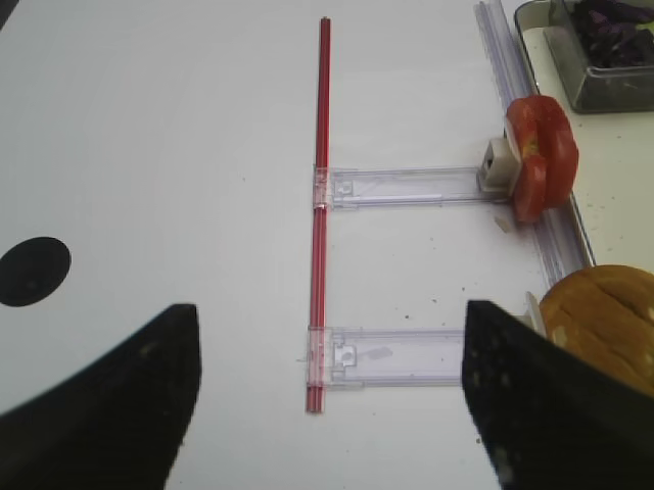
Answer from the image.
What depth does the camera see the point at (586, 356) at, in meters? 0.286 meters
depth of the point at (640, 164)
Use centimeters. 39.9 centimeters
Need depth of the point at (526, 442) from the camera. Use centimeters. 8.8 centimeters
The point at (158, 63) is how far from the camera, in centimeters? 51.4 centimeters
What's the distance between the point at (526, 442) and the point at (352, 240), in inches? 11.6 inches
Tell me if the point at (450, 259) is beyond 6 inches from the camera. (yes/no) yes
